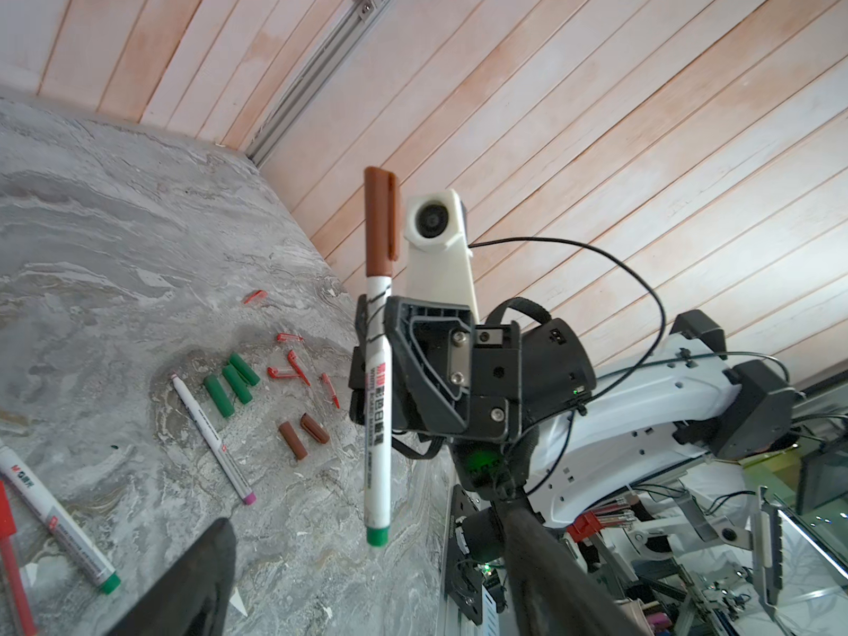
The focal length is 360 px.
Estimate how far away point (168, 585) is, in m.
0.070
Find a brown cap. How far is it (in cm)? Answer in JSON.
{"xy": [308, 422], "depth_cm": 41.8}
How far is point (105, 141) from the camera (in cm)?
42.5
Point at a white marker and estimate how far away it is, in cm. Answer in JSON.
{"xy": [53, 515], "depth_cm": 20.8}
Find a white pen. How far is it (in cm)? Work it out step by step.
Location: (212, 438)
Endpoints: (171, 374), (252, 503)
Apparent size = √((252 − 171)² + (503 − 374)²) = 152 px
Actual size ≈ 12.8 cm
Distance = focal length × actual size / apparent size = 360 × 12.8 / 152 = 30.3 cm
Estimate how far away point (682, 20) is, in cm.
55.6
